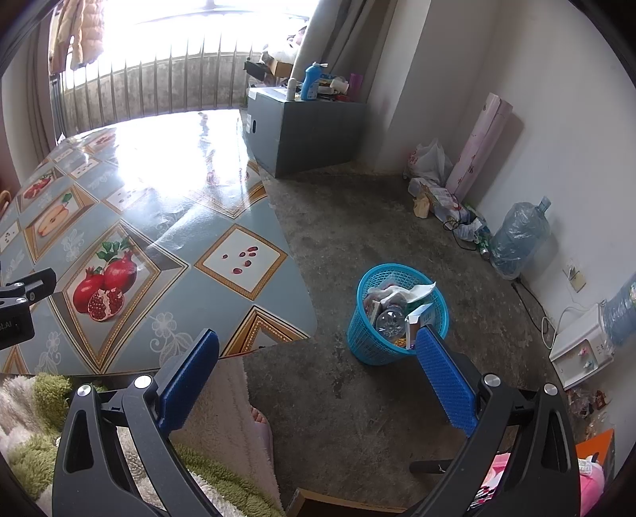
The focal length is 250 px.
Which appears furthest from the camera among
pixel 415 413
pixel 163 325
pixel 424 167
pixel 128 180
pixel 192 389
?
pixel 424 167

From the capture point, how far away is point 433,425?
0.544m

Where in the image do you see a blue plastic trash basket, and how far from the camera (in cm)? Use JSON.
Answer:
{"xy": [372, 346], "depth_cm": 53.8}

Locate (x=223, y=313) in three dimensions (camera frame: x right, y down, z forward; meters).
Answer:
(-0.072, 0.040, 0.180)

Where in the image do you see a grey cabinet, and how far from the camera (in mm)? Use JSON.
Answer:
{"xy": [306, 131], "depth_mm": 1060}

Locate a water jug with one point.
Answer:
(517,239)

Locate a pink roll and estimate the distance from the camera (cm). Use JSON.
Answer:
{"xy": [477, 147], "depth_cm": 104.7}

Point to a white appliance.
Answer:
(580, 350)

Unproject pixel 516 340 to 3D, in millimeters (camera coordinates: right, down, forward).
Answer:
(903, 348, 782)

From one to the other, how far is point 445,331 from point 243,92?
2.477m

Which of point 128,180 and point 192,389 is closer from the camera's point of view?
point 192,389

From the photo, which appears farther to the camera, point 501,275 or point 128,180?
point 501,275

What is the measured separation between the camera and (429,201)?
1203mm

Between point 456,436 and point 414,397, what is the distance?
21.7cm

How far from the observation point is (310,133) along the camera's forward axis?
108.1cm

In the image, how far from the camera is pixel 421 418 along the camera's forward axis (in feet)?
1.831

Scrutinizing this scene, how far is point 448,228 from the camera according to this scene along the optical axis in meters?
1.176

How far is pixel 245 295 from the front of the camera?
0.195m

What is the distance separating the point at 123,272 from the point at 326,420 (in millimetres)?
571

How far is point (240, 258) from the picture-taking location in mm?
220

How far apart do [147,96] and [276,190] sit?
187.7cm

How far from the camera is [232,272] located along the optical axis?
208 millimetres
